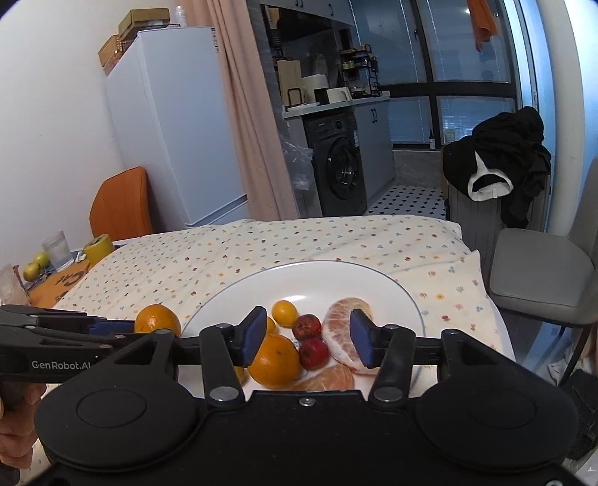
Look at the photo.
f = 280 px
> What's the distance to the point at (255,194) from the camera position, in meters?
That's 1.278 m.
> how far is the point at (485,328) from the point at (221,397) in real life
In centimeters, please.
I get 23.7 cm.
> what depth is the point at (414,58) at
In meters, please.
Its depth is about 1.993 m.
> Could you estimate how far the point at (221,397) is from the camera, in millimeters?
Looks like 54 mm.
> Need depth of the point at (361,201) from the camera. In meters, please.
Around 2.110 m.
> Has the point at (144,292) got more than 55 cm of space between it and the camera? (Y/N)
N
